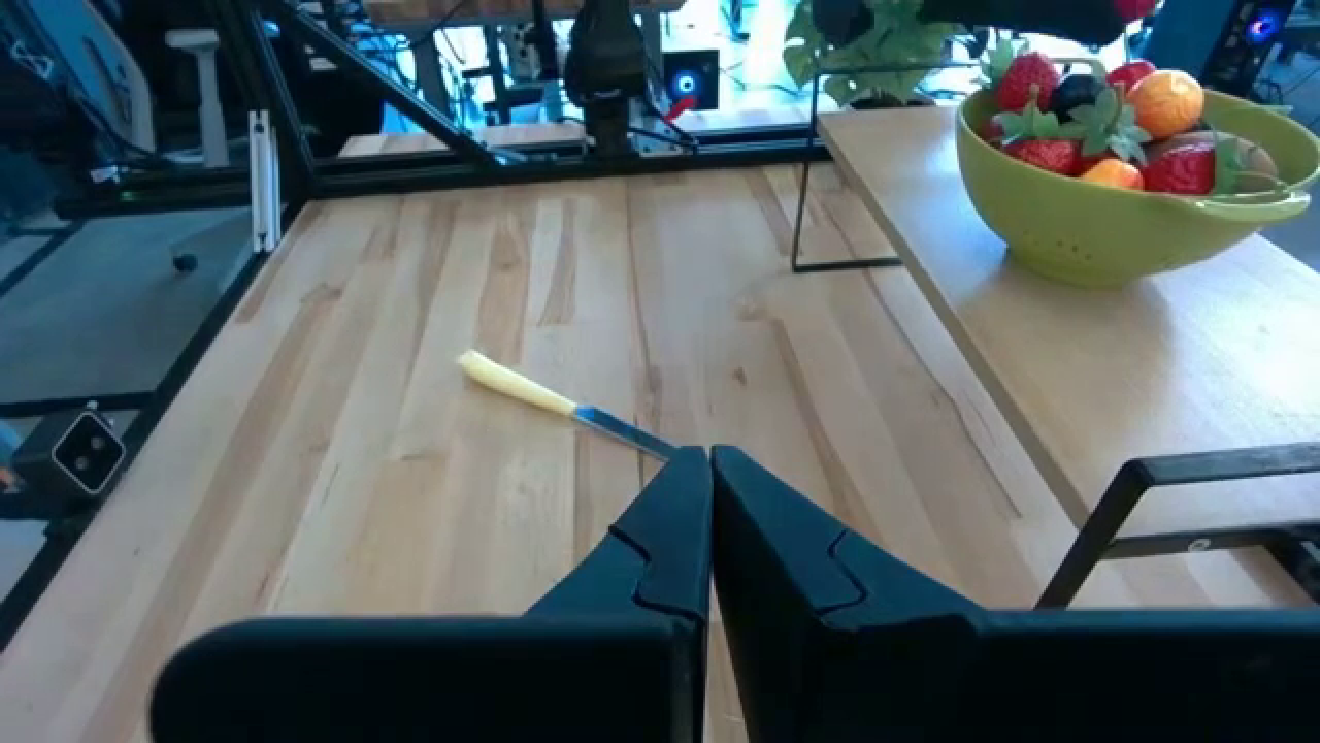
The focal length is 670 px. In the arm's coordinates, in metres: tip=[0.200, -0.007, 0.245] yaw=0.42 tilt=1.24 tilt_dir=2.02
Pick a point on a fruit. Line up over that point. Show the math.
Fruit: at (1104, 124)
Going straight down, the gripper lands: below the picture
Error right in the picture ≈ 0.185 m
Error up in the picture ≈ 0.223 m
Picture right, in the arm's axes = (cos(yaw), sin(yaw)) = (cos(0.42), sin(0.42)) = (0.913, 0.408)
Picture up, in the arm's axes = (-sin(yaw), cos(yaw)) = (-0.408, 0.913)
Move = error right × picture right + error up × picture up = 0.185 × (0.913, 0.408) + 0.223 × (-0.408, 0.913) = (0.078, 0.279) m
Goal = tip + move = (0.200, -0.007) + (0.078, 0.279) = (0.278, 0.272) m
Length of the move = √(0.078² + 0.279²) = 0.290 m
Already lined up (within 0.02 m)? 0.290 ≥ 0.02, so no
